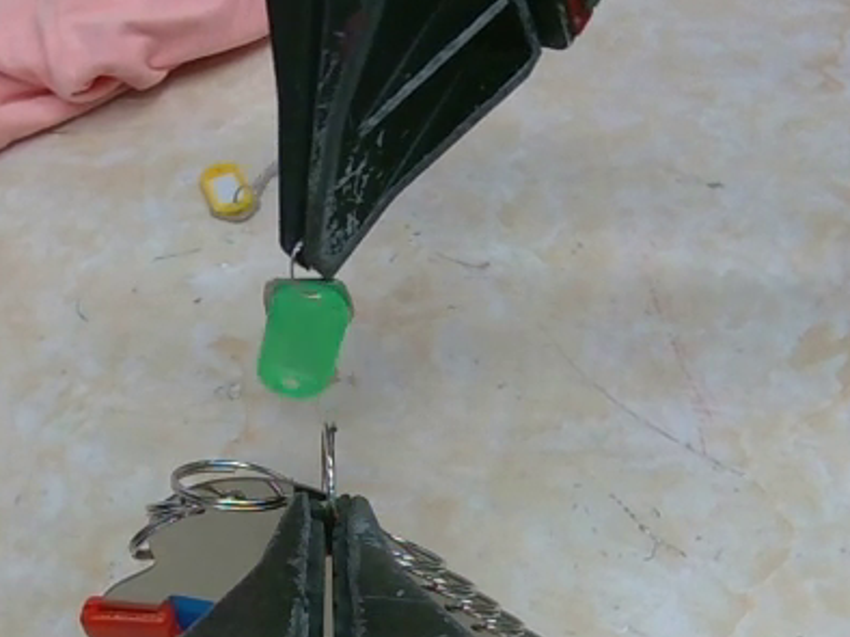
Prompt: With equal real widths, which would appear wider in the image: the green tag at [303, 335] or the yellow tag at [227, 188]?
Response: the green tag

Prompt: Which wording, farther from or closer to, turns 'the green tag at [303, 335] is ___ the lens than the yellow tag at [227, 188]' into a correct statement?
Response: closer to

Prompt: Would it be wrong to say the gripper is to the left of the yellow tag at [227, 188] in the wrist camera image?
Response: yes

